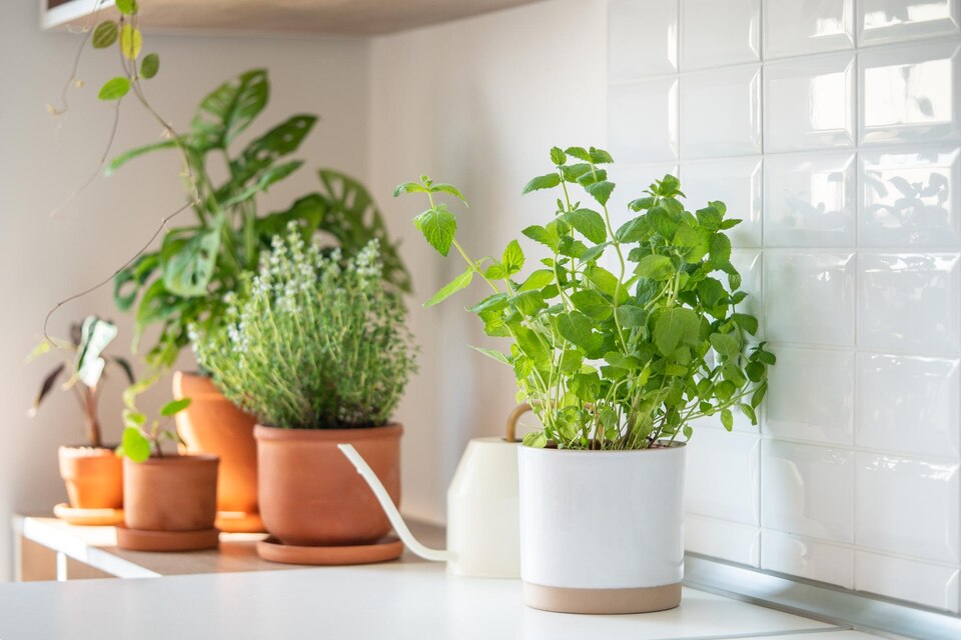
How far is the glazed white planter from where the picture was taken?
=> 1.84 meters
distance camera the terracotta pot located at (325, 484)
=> 2.18 meters
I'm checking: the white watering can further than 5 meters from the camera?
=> no
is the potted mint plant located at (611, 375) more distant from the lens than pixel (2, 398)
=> no
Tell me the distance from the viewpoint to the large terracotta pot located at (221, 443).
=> 2.41 meters
